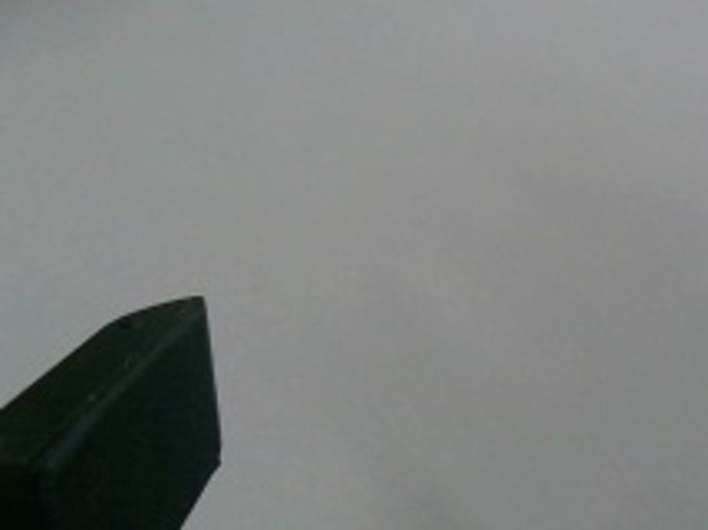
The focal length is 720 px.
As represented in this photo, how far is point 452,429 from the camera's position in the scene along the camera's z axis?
19.5cm

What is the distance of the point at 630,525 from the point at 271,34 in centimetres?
23.0

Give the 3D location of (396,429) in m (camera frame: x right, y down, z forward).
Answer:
(0.012, 0.046, 0.198)

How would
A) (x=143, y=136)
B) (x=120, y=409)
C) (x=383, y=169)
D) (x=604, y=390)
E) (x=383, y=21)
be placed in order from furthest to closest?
(x=383, y=21) > (x=143, y=136) > (x=383, y=169) > (x=604, y=390) > (x=120, y=409)

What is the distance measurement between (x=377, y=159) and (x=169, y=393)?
0.603 feet

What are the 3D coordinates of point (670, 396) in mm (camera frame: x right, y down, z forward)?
(90, 38, 193)

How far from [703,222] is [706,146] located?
36 millimetres

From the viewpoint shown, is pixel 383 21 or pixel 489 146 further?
pixel 383 21

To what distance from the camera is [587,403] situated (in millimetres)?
194

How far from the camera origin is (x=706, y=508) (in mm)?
173

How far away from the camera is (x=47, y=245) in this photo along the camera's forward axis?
251mm

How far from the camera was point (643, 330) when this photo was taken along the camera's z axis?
0.674 feet

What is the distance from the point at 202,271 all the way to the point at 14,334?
2.27 inches

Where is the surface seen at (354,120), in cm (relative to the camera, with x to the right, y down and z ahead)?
(0.1, -5.3, 27.0)

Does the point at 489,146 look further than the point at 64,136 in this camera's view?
No

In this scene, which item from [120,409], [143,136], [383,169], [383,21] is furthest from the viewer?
[383,21]

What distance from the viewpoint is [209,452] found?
0.299 feet

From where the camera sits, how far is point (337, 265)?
232mm

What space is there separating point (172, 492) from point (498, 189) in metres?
0.182

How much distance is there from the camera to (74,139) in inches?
10.99

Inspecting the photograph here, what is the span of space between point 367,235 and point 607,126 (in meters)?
0.099

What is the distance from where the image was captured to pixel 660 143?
24.8 centimetres

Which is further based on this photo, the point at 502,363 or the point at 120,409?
the point at 502,363
